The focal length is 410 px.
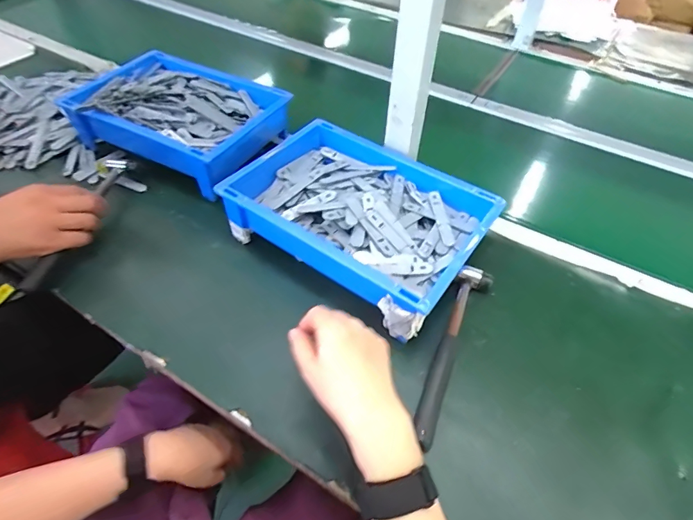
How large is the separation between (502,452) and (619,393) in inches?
6.26

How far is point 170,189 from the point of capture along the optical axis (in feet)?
2.068

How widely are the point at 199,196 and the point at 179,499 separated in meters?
0.397

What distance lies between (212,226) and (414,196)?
28.5cm

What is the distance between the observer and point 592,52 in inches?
41.15

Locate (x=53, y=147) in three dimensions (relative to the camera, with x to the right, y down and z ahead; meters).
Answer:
(-0.482, -0.184, 0.680)

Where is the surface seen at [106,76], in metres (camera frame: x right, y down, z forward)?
(-0.402, -0.308, 0.693)

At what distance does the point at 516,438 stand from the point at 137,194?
60.1 cm

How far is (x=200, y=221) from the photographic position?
0.598 metres

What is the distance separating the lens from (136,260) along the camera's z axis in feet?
1.833

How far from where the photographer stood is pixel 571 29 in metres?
1.124

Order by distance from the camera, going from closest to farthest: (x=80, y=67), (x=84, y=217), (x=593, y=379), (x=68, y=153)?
(x=593, y=379) → (x=84, y=217) → (x=68, y=153) → (x=80, y=67)

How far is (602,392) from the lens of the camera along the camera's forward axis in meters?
0.450

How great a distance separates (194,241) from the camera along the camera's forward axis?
1.886 ft

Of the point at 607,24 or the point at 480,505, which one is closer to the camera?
the point at 480,505

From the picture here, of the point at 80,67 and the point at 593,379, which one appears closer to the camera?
the point at 593,379

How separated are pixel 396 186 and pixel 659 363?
37.5 centimetres

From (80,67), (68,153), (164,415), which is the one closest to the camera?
(164,415)

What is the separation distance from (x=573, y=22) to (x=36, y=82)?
1.303m

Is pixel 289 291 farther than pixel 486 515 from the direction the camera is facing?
Yes

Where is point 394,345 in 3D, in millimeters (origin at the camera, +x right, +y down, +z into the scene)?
(56, 100, 480)

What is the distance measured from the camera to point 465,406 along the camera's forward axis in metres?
0.431

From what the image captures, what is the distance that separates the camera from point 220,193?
1.686 feet
